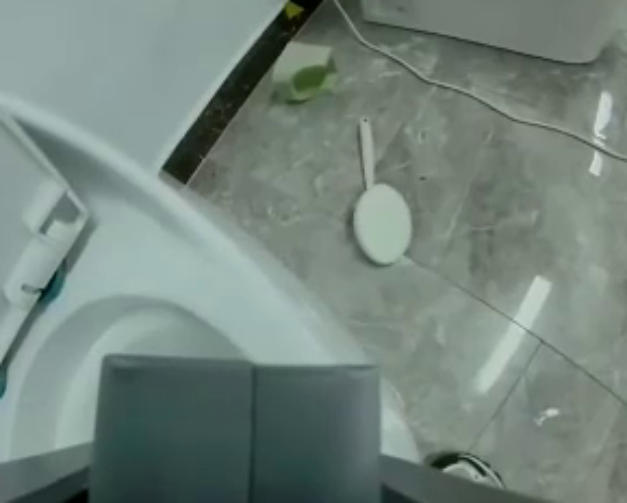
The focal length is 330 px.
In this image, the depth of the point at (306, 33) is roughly 84 cm.
